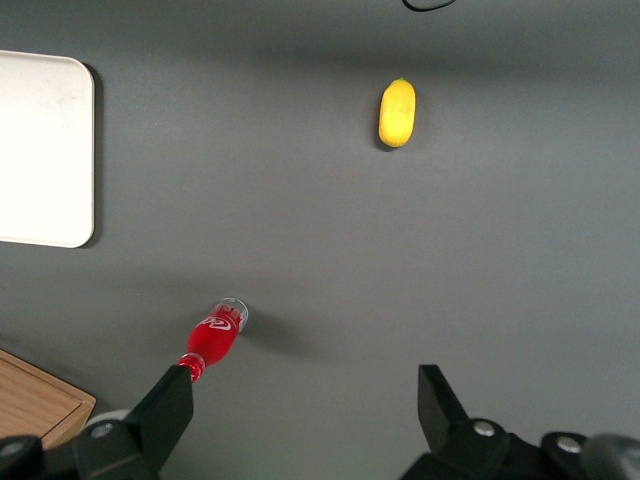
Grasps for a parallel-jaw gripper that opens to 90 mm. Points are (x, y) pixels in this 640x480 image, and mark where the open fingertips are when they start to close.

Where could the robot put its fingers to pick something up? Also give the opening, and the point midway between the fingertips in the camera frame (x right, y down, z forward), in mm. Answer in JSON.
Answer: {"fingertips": [[371, 113], [418, 116]], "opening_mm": 65, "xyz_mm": [97, -174, 533]}

